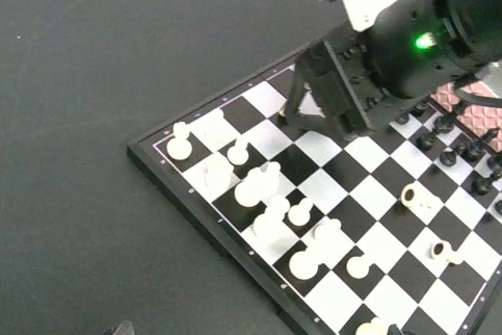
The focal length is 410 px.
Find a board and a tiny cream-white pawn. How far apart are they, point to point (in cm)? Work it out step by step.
Board: pixel (353, 181), depth ≈ 33.8 cm
Tiny cream-white pawn: pixel (178, 148), depth ≈ 30.2 cm
Offset in the image plane ≈ 14.0 cm
Depth offset = 33.8 - 30.2 = 3.6 cm
Straight-line distance = √(offset in the image plane² + depth offset²) = √(14.0² + 3.6²) = 14.5 cm
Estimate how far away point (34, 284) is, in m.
0.256
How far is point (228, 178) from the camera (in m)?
0.298
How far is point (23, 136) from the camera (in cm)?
30.2
